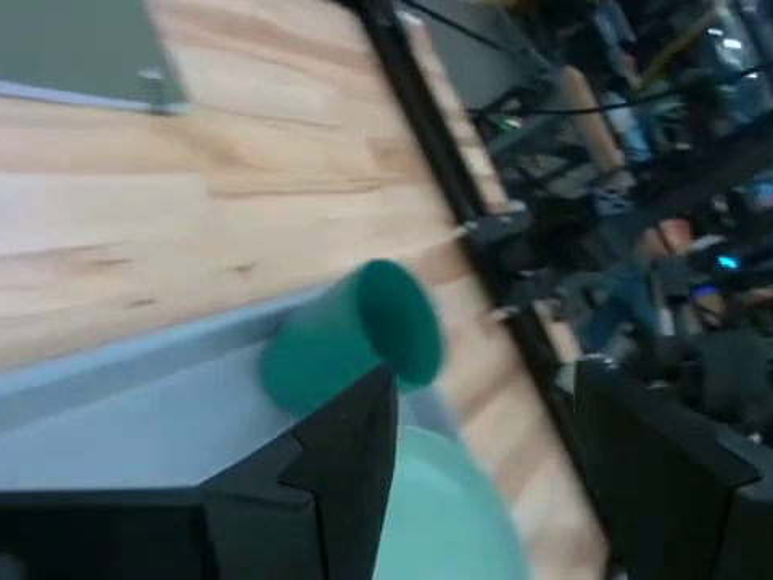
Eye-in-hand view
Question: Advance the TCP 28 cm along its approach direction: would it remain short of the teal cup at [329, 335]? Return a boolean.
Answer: False

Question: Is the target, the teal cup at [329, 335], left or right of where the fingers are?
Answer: The teal cup at [329, 335] is positioned to the gripper's left.

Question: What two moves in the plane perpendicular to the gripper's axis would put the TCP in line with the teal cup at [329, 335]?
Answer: To line the gripper up with the teal cup at [329, 335] in its own frame, it should move 7.1 cm left and 6.6 cm down.

